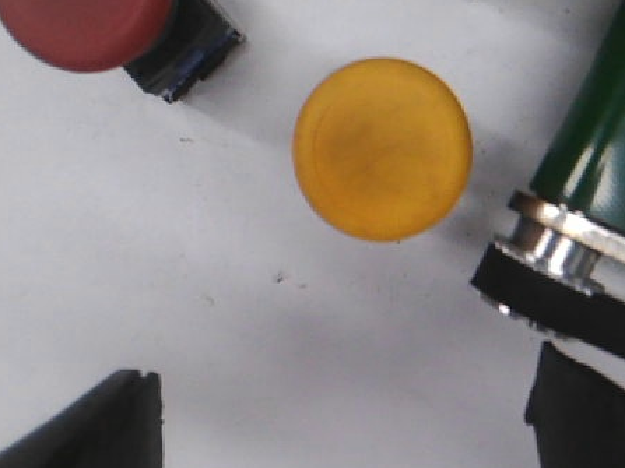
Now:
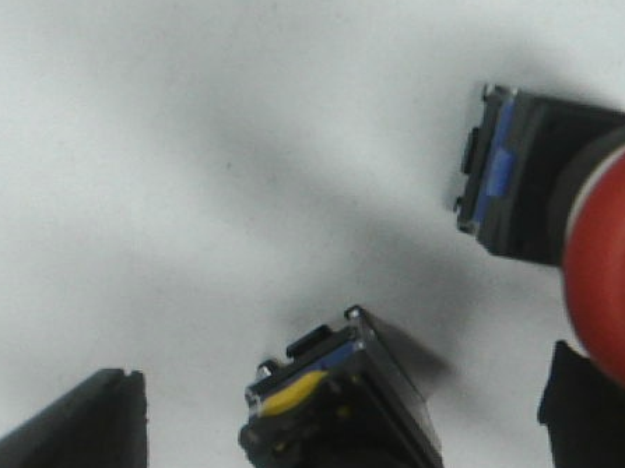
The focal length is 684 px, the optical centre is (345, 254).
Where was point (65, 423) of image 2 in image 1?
on the gripper
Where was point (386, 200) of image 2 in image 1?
out of view
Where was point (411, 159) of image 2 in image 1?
out of view
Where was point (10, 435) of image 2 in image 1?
on the gripper
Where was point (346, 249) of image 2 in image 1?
out of view
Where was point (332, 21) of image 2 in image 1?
out of view
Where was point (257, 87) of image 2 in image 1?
out of view
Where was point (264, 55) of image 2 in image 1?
out of view
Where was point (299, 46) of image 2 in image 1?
out of view
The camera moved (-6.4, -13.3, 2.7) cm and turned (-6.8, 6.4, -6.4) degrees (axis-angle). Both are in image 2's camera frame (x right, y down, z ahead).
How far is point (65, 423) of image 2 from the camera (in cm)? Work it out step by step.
In image 1: it moves with the camera, so can't triangulate
Estimated depth ≈ 9.1 cm
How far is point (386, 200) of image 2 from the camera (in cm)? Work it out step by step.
In image 1: out of view, so can't triangulate
Estimated depth ≈ 15.8 cm
